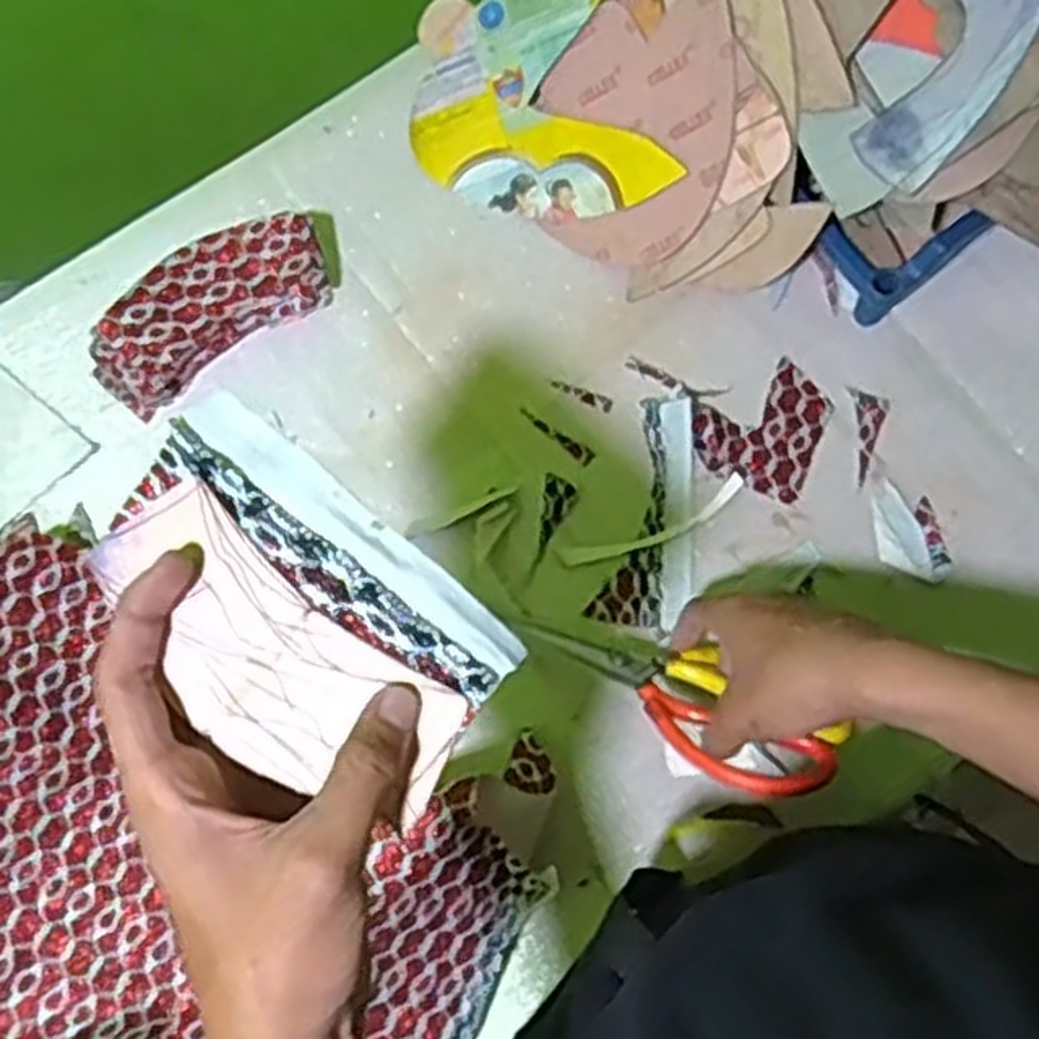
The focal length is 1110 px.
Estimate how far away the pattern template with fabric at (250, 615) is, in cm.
36.7
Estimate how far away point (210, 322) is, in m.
0.690
